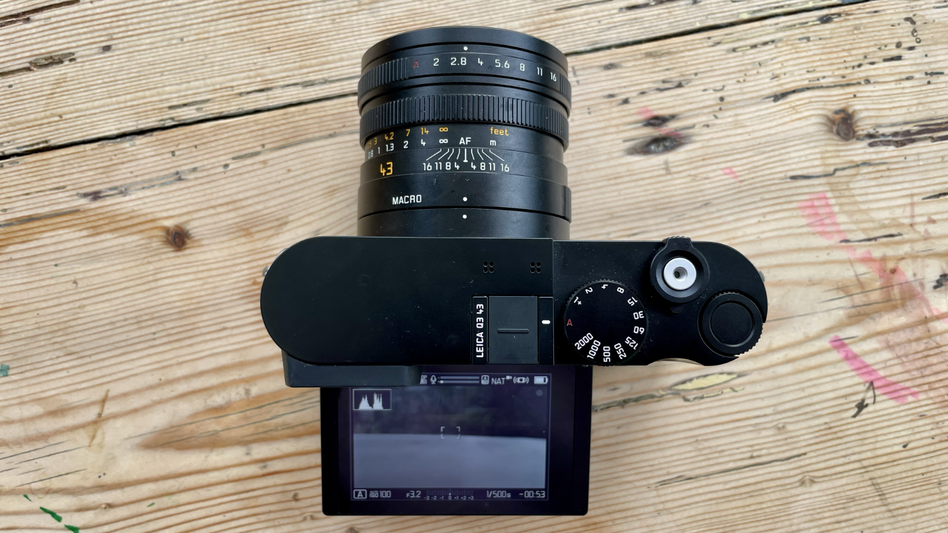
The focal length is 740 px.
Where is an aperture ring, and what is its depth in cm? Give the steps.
Position in the image: (467, 66)
Opposite edges: (365, 72), (564, 72)
Size in the image = 564 - 365 = 199 px
Actual size ≈ 5.4 cm
Depth = focal length × actual size / size in the image = 740 × 5.4 / 199 = 20.1 cm
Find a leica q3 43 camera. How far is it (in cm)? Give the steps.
Position in the image: (481, 293)
Opposite edges: (469, 513), (492, 31)
Size in the image = √((492 - 469)² + (513 - 31)²) = 483 px
Actual size ≈ 12.8 cm
Depth = focal length × actual size / size in the image = 740 × 12.8 / 483 = 19.6 cm
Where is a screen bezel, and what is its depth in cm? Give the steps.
Position in the image: (559, 452)
Opposite edges: (322, 468), (588, 441)
Size in the image = √((588 - 322)² + (468 - 441)²) = 267 px
Actual size ≈ 8.7 cm
Depth = focal length × actual size / size in the image = 740 × 8.7 / 267 = 24.1 cm
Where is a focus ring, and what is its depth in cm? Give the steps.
Position in the image: (466, 114)
Opposite edges: (365, 112), (566, 119)
Size in the image = √((566 - 365)² + (119 - 112)²) = 201 px
Actual size ≈ 5.4 cm
Depth = focal length × actual size / size in the image = 740 × 5.4 / 201 = 19.9 cm
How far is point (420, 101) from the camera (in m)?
0.198
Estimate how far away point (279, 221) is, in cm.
26.0
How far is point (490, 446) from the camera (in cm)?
24.3
